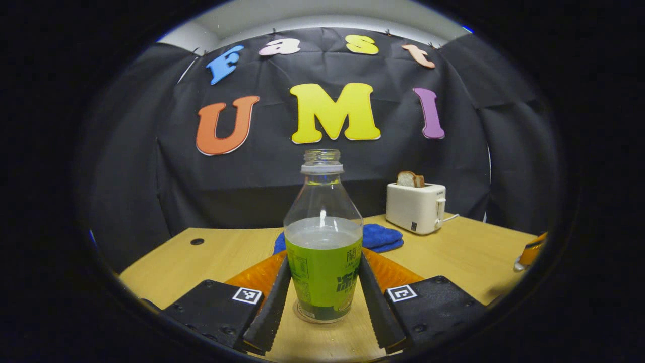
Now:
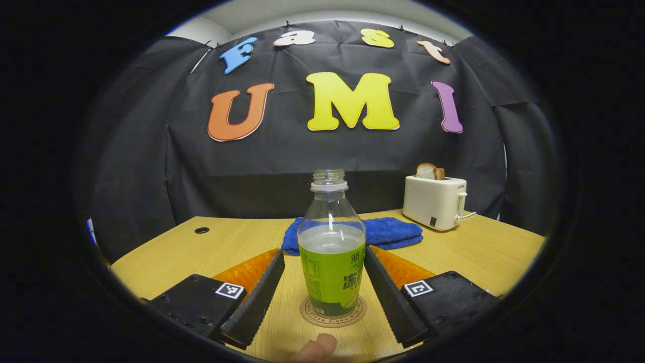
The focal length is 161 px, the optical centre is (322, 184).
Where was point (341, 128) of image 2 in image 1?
[324, 140]
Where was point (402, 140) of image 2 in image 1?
[383, 149]
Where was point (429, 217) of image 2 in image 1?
[409, 222]
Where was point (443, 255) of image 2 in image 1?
[424, 258]
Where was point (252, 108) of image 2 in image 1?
[238, 122]
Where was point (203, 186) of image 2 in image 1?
[194, 198]
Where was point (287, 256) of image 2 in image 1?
hidden
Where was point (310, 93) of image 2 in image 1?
[294, 105]
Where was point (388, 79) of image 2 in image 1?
[370, 89]
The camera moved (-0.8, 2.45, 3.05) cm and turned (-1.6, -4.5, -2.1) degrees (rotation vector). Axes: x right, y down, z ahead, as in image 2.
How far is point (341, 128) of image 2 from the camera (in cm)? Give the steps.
Same point in image 1: (324, 140)
Lens distortion: too large to triangulate
Depth by eye ~ 49.9 cm
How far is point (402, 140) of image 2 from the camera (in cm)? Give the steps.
Same point in image 1: (383, 149)
Lens distortion: too large to triangulate
Depth by eye ~ 51.8 cm
